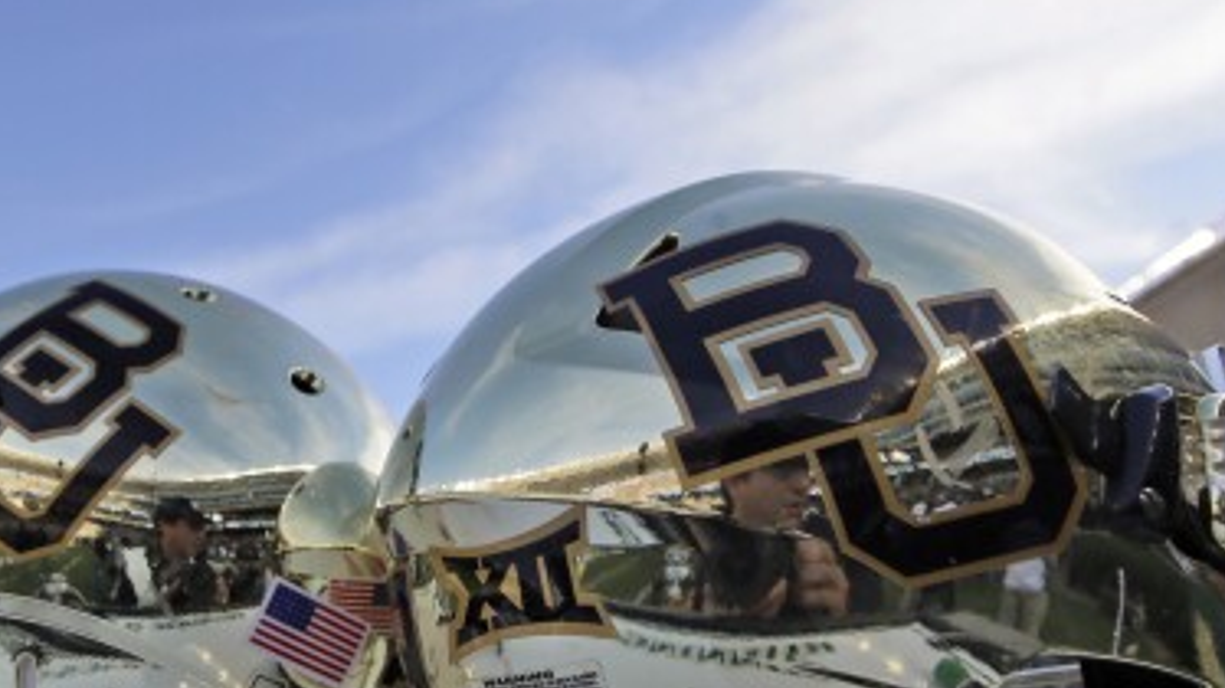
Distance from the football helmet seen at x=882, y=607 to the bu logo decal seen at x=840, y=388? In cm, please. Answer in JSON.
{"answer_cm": 6.0}
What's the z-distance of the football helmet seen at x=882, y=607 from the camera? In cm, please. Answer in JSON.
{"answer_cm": 44.2}
